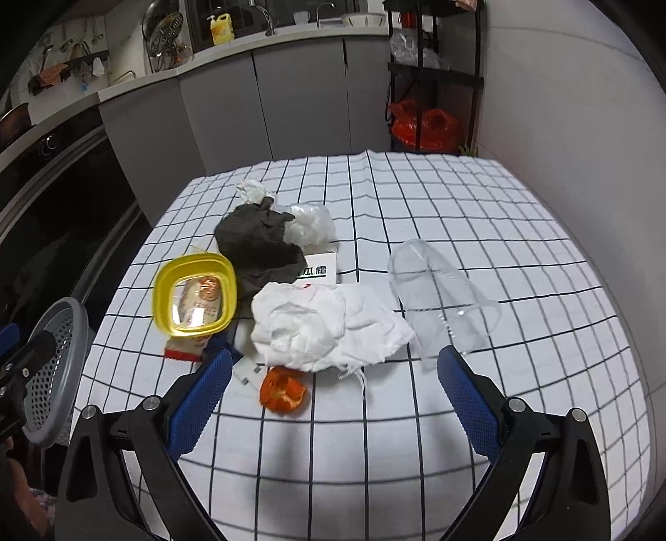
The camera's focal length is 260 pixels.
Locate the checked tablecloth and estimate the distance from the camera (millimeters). x=479, y=217, 306 mm
